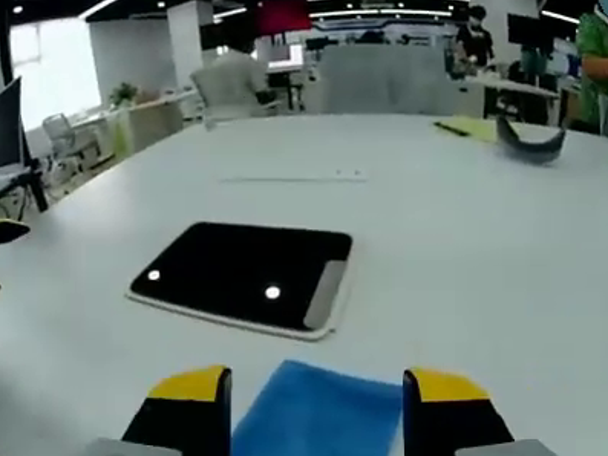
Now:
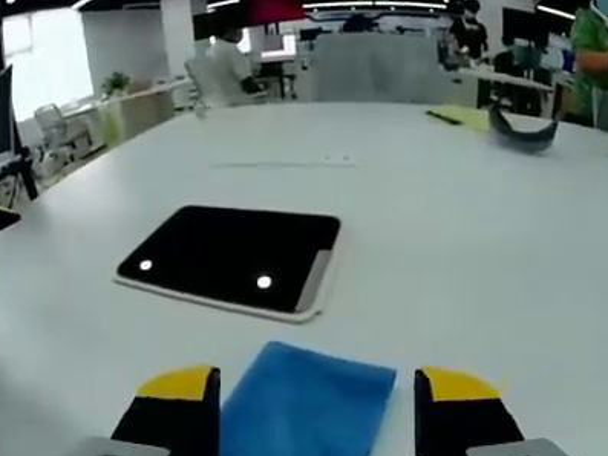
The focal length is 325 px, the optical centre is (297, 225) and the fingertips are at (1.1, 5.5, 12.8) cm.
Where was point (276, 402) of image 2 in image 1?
[293, 421]
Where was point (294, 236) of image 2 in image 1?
[305, 251]
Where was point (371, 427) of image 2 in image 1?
[384, 443]
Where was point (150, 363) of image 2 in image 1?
[161, 370]
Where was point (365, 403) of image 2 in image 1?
[379, 419]
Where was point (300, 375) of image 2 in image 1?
[316, 394]
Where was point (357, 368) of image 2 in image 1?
[374, 386]
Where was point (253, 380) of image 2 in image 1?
[269, 399]
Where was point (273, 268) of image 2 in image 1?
[281, 280]
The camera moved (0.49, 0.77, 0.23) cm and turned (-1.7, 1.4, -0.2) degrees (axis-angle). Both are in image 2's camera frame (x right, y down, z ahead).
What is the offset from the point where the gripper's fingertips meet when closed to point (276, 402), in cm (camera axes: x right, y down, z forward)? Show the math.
In image 1: (293, 421)
Lens distortion: too large to triangulate
Depth by eye ≈ 18.0 cm
Right of the camera ≈ -1.3 cm
Down from the camera ≈ 11.0 cm
From the fingertips = (right, down, depth) - fingertips = (-1.3, 11.0, 18.0) - (1.1, 5.5, 12.8) = (-2.4, 5.5, 5.2) cm
Would closing now pinch that exact spot? no
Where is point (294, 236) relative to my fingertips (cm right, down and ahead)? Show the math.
In image 1: (305, 251)
Lens distortion: small
With the camera's turn undone = (305, 251) rotated by (1.7, -1.4, 0.2) degrees = (297, 241)
Parallax in y = 241 - 236 = 5 px, too small to triangulate
Depth by eye ≈ 35.6 cm
Right of the camera = (x - centre x) × depth / focal length = (294 - 297) × 35.6 / 325 = -0.3 cm
Down from the camera = (y - centre y) × depth / focal length = (236 - 225) × 35.6 / 325 = 1.2 cm
From the fingertips = (right, down, depth) - fingertips = (-0.3, 1.2, 35.6) - (1.1, 5.5, 12.8) = (-1.4, -4.3, 22.8) cm
Would closing now pinch that exact spot? no
